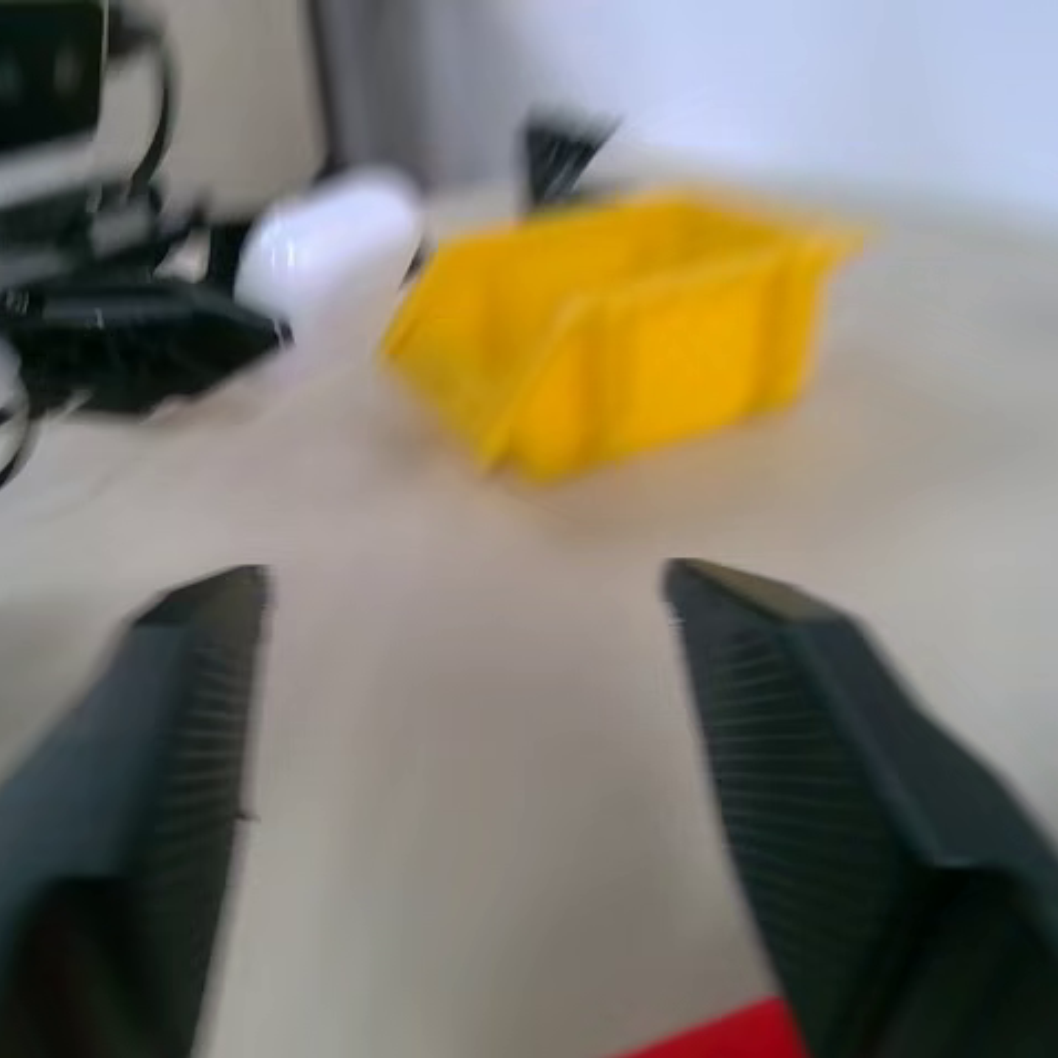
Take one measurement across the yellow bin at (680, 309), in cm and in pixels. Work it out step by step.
Actual size ≈ 18.6 cm
Edges: (412, 385), (832, 267)
Size in pixels = √((832 − 412)² + (385 − 267)²) = 436 px
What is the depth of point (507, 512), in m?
0.358
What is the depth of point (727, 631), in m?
0.086
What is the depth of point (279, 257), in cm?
25.0
